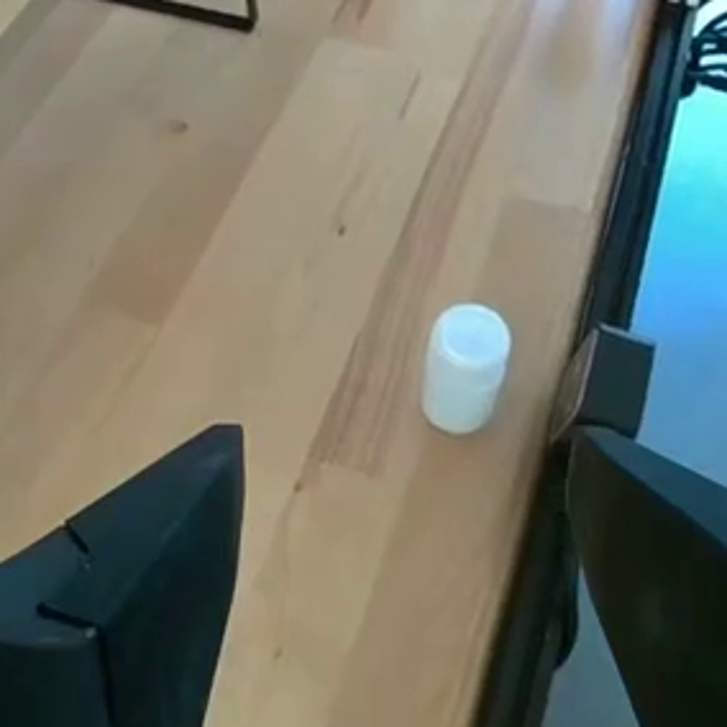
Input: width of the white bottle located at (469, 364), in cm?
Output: 3.4 cm
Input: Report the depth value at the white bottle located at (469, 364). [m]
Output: 0.327 m
